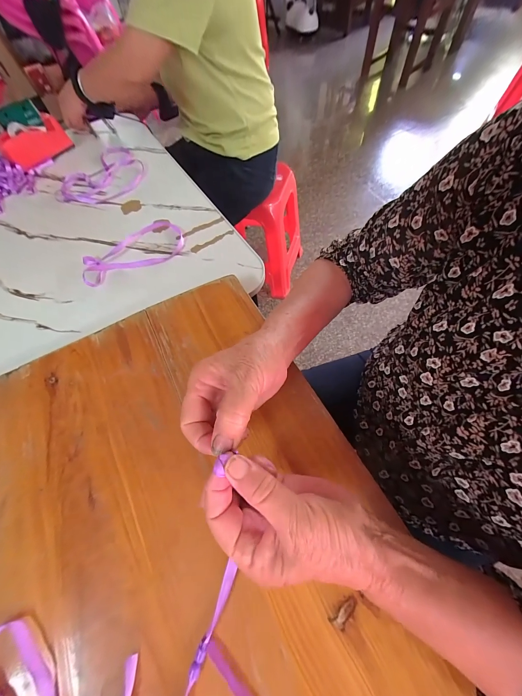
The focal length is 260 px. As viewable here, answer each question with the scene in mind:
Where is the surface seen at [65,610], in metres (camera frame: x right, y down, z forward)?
(-0.171, 0.230, 0.229)

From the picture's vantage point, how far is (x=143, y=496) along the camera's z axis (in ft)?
0.883

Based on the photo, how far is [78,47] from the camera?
1685 millimetres

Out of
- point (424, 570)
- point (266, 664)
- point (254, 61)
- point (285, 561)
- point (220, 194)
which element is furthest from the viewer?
point (220, 194)

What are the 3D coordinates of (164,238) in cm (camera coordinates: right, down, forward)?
(-19.0, -21.4, 51.3)

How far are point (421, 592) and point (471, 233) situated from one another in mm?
270

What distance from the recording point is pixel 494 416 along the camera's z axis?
20.8cm

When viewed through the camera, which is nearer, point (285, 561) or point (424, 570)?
point (285, 561)

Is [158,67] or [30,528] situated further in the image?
[158,67]

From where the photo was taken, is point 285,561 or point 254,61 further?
point 254,61

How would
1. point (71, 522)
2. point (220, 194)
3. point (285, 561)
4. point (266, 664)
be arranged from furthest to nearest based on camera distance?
point (220, 194)
point (71, 522)
point (266, 664)
point (285, 561)

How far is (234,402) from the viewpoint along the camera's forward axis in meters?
0.187

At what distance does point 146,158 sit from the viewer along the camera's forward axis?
647 millimetres

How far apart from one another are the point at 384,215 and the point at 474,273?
0.116m

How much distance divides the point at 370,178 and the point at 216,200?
1.256 metres

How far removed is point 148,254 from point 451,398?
0.515m

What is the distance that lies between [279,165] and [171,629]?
49.22 inches

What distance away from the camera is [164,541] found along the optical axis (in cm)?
25.2

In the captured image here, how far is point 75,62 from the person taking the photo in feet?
5.866

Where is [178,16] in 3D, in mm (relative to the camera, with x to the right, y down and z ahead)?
(-156, -626, 495)

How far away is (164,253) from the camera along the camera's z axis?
0.496 meters

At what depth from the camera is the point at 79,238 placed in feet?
1.763

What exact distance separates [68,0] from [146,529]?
277.8 centimetres
